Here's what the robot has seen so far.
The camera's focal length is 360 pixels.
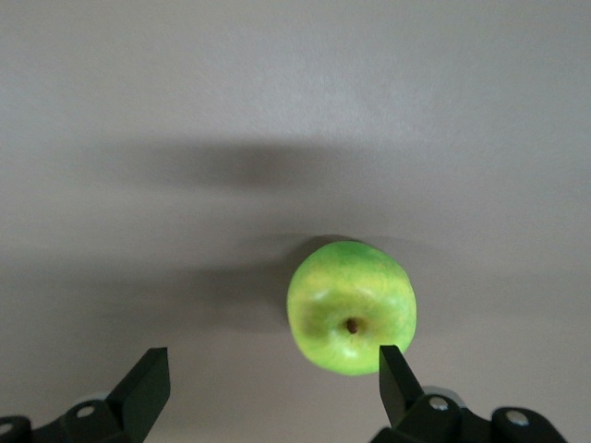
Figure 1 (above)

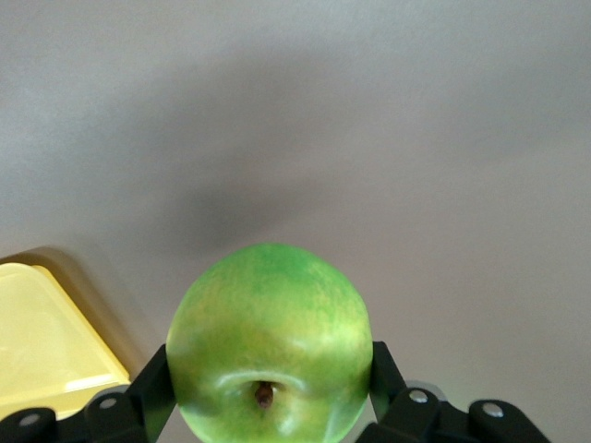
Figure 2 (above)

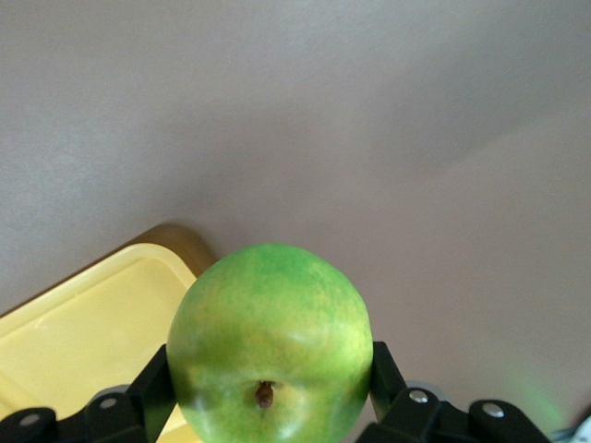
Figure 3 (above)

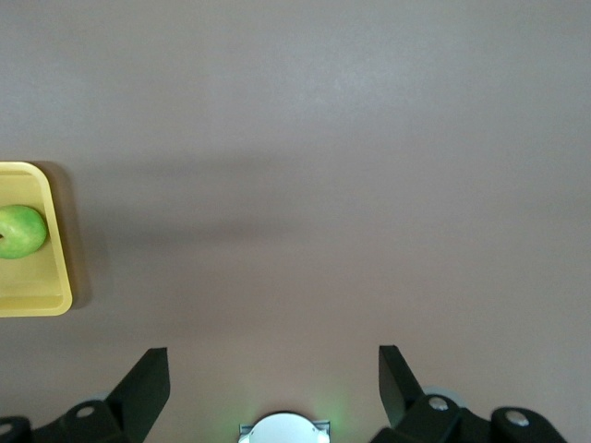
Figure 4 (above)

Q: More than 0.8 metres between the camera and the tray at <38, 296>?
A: no
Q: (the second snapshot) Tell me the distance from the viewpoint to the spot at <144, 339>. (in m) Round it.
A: 0.49 metres
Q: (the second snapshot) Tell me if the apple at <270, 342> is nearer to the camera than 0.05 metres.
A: no
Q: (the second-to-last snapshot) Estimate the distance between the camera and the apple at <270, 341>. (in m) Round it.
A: 0.12 metres
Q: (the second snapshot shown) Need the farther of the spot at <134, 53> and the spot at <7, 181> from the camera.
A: the spot at <7, 181>
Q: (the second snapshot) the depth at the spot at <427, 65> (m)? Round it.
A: 0.32 metres
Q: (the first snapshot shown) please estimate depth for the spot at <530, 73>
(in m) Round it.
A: 0.23 metres
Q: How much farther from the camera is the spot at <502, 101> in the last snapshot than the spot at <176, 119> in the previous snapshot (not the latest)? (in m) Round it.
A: 0.25 metres
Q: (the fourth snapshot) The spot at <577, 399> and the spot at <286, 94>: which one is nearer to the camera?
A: the spot at <286, 94>
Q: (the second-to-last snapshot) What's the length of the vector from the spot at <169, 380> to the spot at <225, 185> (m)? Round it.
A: 0.22 metres
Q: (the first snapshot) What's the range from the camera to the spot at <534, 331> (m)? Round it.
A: 0.28 metres
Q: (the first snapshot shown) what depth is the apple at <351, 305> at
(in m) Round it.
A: 0.20 metres
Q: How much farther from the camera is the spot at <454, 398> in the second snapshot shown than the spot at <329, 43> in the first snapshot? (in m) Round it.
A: 0.31 metres
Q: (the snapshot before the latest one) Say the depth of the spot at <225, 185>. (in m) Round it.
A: 0.33 metres
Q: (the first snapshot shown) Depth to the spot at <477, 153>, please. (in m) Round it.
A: 0.25 metres
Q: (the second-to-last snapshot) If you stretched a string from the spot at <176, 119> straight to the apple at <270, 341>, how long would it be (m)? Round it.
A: 0.25 metres
